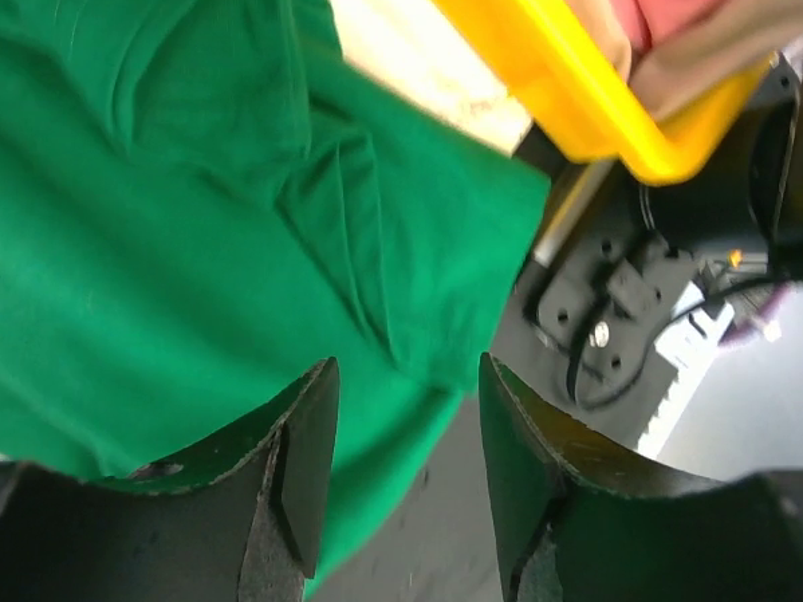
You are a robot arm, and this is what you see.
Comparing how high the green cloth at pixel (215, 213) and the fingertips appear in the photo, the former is higher.
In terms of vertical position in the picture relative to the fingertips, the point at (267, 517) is further down.
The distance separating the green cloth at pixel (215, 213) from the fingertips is 3.7 in.
